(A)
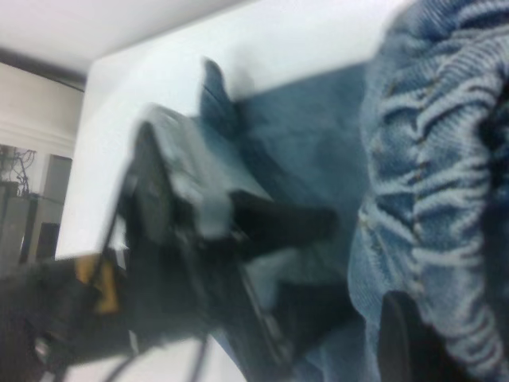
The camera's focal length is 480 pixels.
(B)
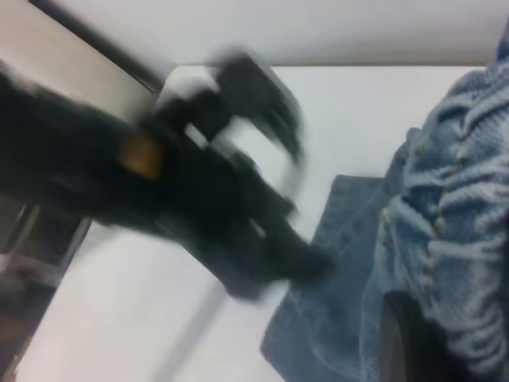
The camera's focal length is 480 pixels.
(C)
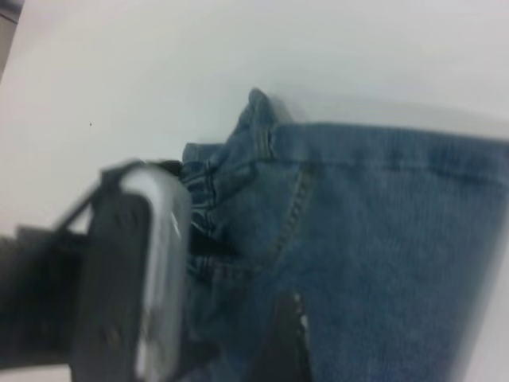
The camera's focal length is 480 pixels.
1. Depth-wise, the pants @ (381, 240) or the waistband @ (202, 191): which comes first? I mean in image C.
the pants
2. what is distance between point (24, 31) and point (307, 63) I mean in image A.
About 55.9cm, straight-line.
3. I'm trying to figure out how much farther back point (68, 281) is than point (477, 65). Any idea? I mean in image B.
Point (68, 281) sits 36.4cm further back.
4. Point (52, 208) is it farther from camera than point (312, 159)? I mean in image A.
yes
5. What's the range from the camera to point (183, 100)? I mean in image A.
I'd say 56.7cm.
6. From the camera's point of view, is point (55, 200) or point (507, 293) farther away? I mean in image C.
I think point (55, 200).
